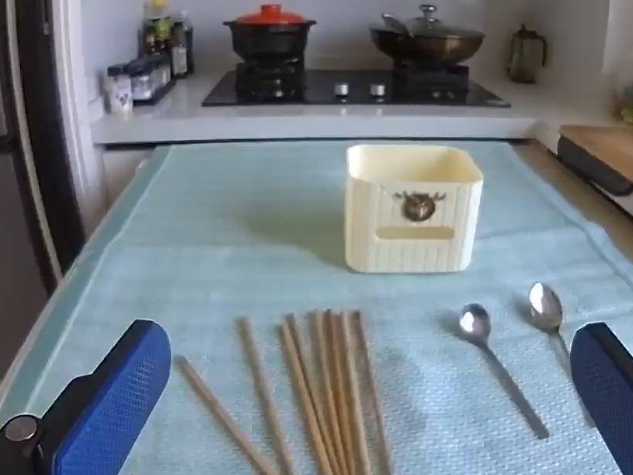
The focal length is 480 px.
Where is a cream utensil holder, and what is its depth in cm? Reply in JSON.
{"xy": [412, 198], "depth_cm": 54.8}
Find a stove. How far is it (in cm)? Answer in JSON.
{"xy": [283, 82], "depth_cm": 120.4}
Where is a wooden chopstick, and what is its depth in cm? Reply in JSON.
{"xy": [244, 325], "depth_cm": 48.8}
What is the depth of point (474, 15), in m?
1.527
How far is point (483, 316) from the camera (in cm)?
49.0
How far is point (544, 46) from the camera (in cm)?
142.4
